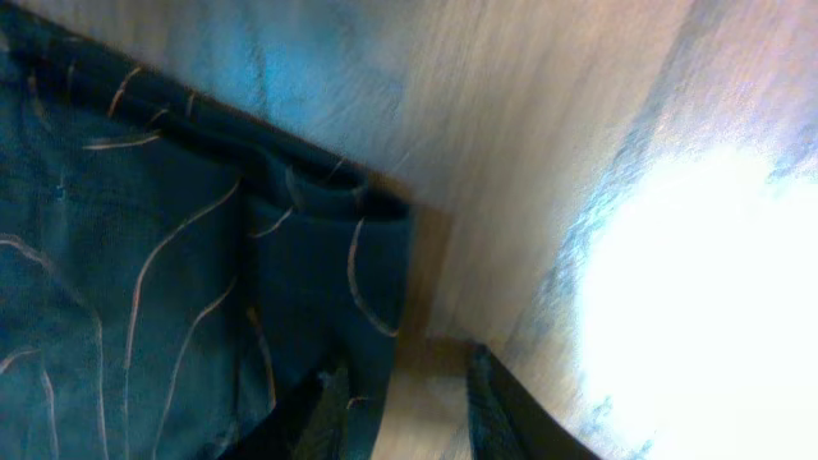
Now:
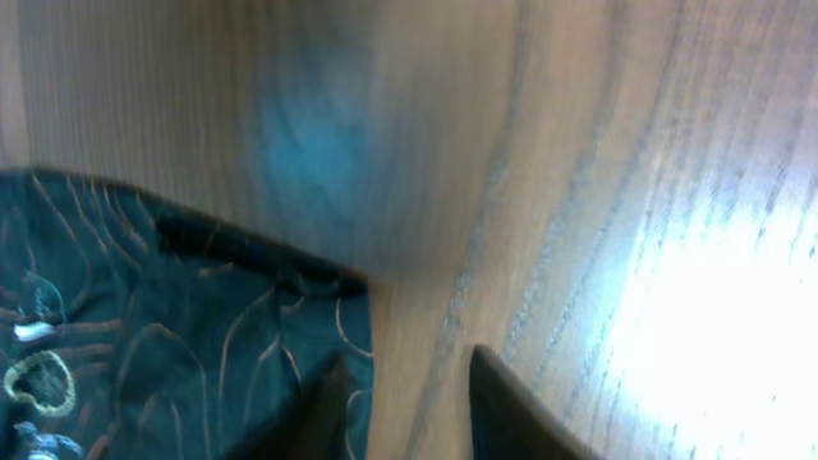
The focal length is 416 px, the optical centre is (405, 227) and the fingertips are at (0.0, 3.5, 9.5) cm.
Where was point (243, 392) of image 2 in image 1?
[167, 366]
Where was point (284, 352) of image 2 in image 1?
[242, 310]
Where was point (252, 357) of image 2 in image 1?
[186, 306]
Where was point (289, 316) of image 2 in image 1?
[261, 240]
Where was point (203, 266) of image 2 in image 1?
[98, 132]
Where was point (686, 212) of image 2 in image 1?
out of view
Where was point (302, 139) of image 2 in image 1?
out of view
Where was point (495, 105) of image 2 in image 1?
out of view
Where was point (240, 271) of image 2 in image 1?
[175, 150]
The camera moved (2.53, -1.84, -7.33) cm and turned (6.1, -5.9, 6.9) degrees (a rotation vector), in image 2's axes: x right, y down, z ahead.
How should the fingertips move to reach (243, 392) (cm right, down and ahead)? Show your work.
Same point in image 1: (167, 366)
Lens distortion: small
Corrected for the turn = (167, 366) rotated by (-6.1, 5.9, -6.9) degrees = (232, 434)
Disparity in y = 434 - 392 = 42 px
Pixels from centre = 434 - 227 = 207 px
Depth = (focal length * move down - pixels from centre * move ahead) / disparity = (416 * (-1.84) - 207 * (-7.33)) / 42 = (-765.44 - (-1517.31)) / 42 = 751.87 / 42 = 17.9 cm
Right of the camera = (x - centre x) * depth / focal length = (243 - 405) * 17.9 / 416 = -7.0 cm
Down from the camera = (y - centre y) * depth / focal length = (392 - 227) * 17.9 / 416 = 7.1 cm
From the fingertips = (right, down, depth) - fingertips = (-7.0, 7.1, 17.9) - (0.0, 3.5, 9.5) = (-7.0, 3.6, 8.4) cm
Between the fingers? no
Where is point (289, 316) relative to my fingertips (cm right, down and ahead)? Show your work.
Same point in image 1: (261, 240)
Lens distortion: small
Corrected for the turn = (261, 240) rotated by (-6.1, 5.9, -6.9) degrees = (311, 298)
Disparity in x = 311 - 289 = 22 px
Pixels from centre = 311 - 405 = -94 px
Depth = (focal length * move right - pixels from centre * move ahead) / disparity = (416 * 2.53 - (-94) * (-7.33)) / 22 = (1052.48 - 689.02) / 22 = 363.46 / 22 = 16.5 cm
Right of the camera = (x - centre x) * depth / focal length = (289 - 405) * 16.5 / 416 = -4.6 cm
Down from the camera = (y - centre y) * depth / focal length = (316 - 227) * 16.5 / 416 = 3.5 cm
From the fingertips = (right, down, depth) - fingertips = (-4.6, 3.5, 16.5) - (0.0, 3.5, 9.5) = (-4.6, 0.0, 7.0) cm
Between the fingers? no
